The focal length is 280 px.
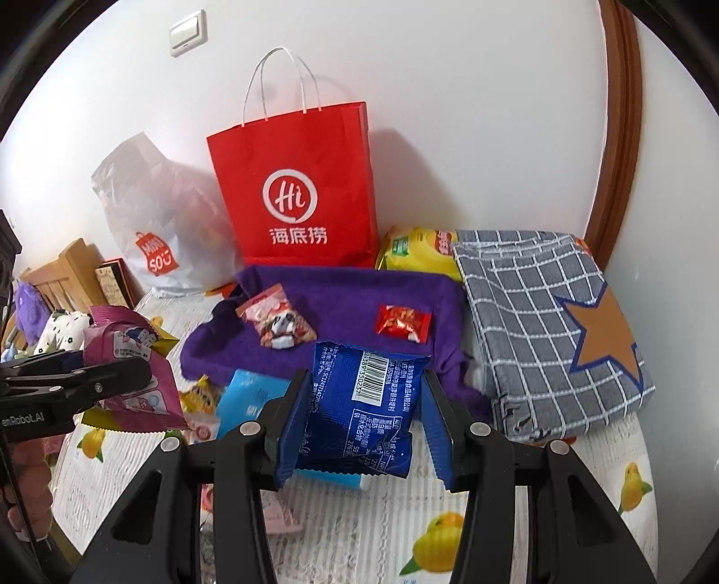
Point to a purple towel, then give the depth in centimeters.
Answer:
(341, 310), 40.0 centimeters

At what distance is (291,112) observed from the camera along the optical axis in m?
0.33

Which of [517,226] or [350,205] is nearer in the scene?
[350,205]

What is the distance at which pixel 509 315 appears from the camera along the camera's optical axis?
0.33 m

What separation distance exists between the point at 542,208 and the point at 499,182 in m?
0.11

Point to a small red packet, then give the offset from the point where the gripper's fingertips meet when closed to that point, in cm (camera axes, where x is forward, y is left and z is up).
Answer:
[402, 323], offset (21.7, -4.6, 1.4)

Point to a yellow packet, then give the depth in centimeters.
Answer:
(418, 251), 42.6 centimeters

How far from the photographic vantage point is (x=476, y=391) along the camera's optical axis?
0.881 ft

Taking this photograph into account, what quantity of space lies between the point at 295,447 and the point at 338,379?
0.110 feet

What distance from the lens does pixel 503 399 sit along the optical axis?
0.786 feet

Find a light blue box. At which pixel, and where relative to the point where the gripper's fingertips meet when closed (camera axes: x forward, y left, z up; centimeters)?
(251,395), offset (11.0, 10.9, -4.9)

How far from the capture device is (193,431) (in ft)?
0.64

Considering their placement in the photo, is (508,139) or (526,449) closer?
(526,449)

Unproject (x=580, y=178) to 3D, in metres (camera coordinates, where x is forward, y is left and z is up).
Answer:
(0.375, -0.419, 0.248)

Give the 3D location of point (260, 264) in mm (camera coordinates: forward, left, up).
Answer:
(442, 177, 69)

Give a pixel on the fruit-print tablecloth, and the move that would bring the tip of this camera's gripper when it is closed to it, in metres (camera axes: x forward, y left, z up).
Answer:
(449,530), offset (0.053, -0.076, -0.169)

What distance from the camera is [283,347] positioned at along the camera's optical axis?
0.34m

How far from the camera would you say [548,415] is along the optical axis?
0.22 m

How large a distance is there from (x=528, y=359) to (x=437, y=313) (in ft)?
0.44

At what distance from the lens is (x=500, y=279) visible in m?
0.38

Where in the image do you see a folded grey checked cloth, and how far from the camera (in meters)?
[539,323], 0.322 meters

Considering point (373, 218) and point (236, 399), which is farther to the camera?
point (373, 218)

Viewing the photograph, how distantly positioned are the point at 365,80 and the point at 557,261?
1.377 ft
